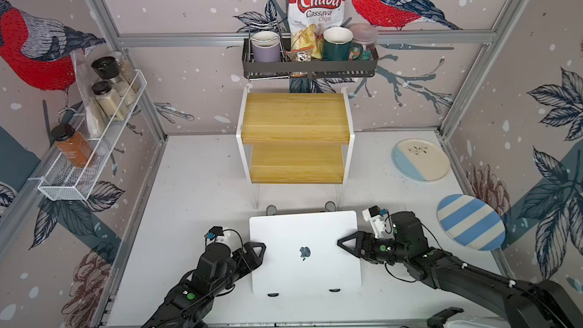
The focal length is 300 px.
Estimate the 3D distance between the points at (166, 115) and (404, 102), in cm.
96.6
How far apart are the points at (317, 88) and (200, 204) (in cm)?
61.1
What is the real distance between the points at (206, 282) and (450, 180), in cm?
90.6
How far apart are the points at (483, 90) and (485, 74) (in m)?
0.054
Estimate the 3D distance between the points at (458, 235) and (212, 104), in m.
0.984
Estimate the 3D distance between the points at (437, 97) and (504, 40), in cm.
30.0
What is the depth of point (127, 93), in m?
0.841
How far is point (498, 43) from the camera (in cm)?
94.1
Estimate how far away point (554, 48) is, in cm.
76.0
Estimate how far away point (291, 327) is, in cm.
79.2
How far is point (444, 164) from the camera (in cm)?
112.4
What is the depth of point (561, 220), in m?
0.754
